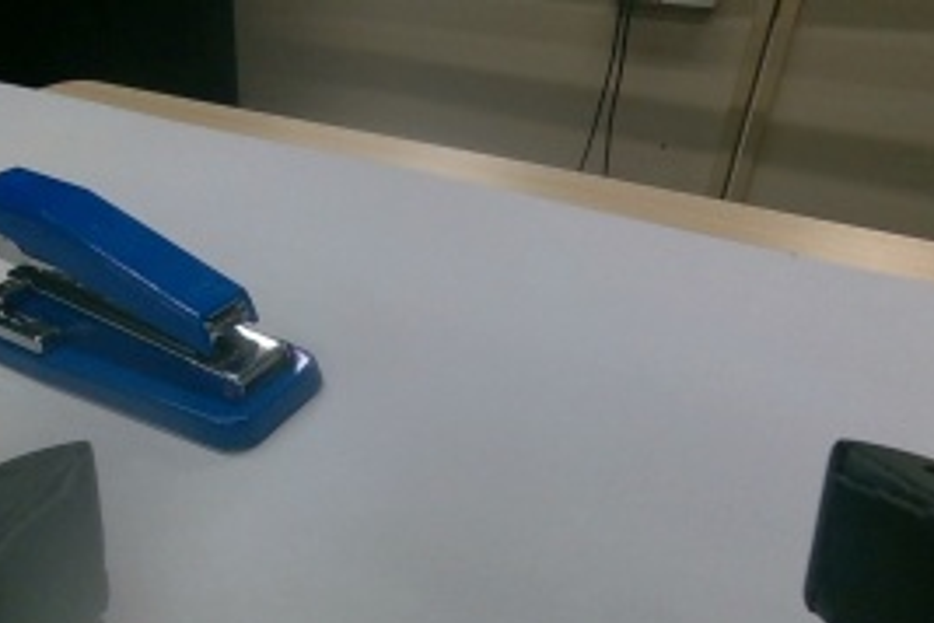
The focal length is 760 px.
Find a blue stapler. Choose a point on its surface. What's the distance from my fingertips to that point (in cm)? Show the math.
Where the fingertips would meet: pixel (447, 463), depth ≈ 11.2 cm
Blue stapler: pixel (113, 316), depth ≈ 25.5 cm
Forward = object depth − fingertip depth = 25.5 − 11.2 = 14.3 cm
Right of the fingertips ≈ -10.1 cm
Down from the fingertips ≈ -4.1 cm
Total distance = √(forward² + right² + down²) = √(14.3² + (-10.1)² + (-4.1)²) = 18.0 cm
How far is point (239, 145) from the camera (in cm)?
45.4
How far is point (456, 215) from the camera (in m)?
0.375
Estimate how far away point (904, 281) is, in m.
0.319
